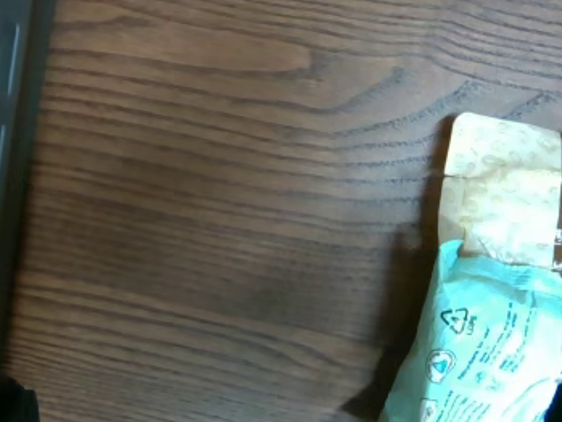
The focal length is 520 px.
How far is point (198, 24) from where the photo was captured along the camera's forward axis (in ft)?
0.752

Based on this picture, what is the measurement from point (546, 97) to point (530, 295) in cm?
8.9

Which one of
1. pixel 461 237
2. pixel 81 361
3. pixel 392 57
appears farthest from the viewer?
pixel 81 361

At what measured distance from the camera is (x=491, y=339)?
0.180m

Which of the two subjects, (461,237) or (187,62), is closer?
(461,237)

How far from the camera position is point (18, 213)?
0.238m

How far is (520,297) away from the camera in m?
0.184

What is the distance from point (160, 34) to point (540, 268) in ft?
0.600

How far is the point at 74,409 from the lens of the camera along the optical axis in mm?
250

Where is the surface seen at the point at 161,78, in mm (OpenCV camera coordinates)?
(-53, -59, 232)

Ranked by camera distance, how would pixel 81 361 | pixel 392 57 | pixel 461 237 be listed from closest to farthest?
1. pixel 461 237
2. pixel 392 57
3. pixel 81 361

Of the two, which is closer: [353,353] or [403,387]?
[403,387]

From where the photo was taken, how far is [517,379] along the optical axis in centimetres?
18.3

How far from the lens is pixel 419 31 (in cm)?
22.3

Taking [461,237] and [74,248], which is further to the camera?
[74,248]

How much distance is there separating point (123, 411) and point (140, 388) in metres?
0.015

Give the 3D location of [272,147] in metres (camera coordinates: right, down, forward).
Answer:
(-0.004, -0.028, 0.232)

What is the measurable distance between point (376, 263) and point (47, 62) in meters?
0.173

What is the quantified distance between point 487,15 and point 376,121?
0.207 ft

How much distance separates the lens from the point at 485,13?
0.723 ft

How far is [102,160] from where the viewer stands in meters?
0.238

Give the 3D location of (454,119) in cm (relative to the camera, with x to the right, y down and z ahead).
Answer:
(7.4, -3.9, 22.5)

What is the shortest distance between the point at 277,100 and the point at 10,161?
4.41 inches
